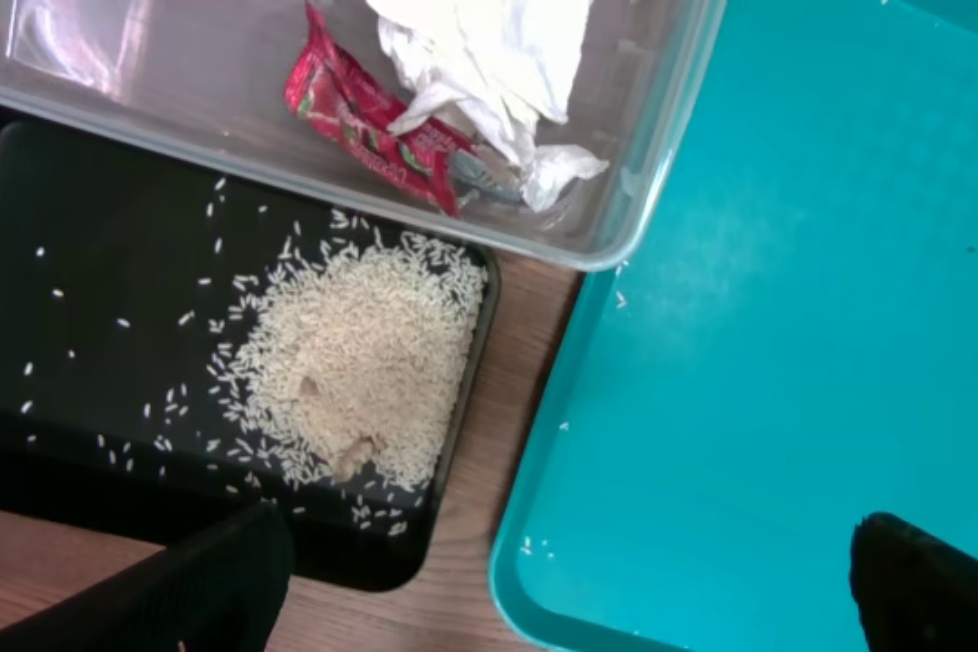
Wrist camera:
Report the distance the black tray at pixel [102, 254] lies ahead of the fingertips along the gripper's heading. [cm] roughly 21.2 cm
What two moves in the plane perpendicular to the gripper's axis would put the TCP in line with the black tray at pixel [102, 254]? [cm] 24.3 cm left / 2.5 cm down
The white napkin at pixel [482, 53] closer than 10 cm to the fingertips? no
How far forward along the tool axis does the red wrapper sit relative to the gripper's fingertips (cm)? roughly 18.2 cm
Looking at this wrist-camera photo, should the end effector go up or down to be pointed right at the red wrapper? up
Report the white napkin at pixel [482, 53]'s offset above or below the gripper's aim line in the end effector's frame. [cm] 6.7 cm up
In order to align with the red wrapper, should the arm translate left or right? left
